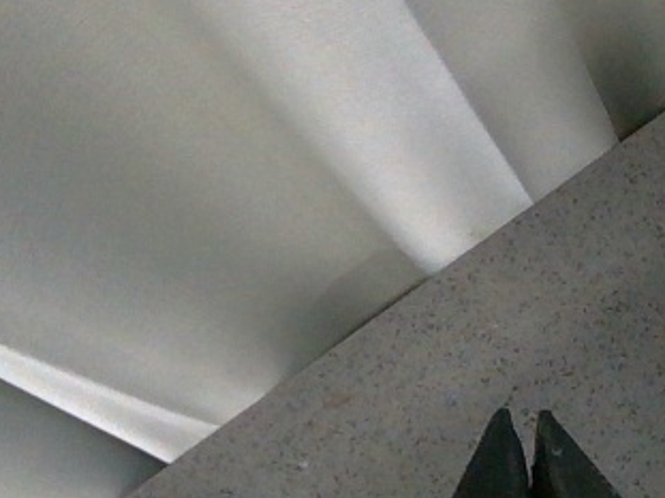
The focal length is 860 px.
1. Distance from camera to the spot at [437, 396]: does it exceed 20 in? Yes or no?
no
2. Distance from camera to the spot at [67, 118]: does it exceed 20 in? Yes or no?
no
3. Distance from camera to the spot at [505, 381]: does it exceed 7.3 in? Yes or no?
yes
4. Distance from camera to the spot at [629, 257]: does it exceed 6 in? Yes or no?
yes
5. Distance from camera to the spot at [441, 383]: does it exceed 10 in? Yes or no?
yes
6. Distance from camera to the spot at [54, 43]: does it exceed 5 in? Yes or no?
yes
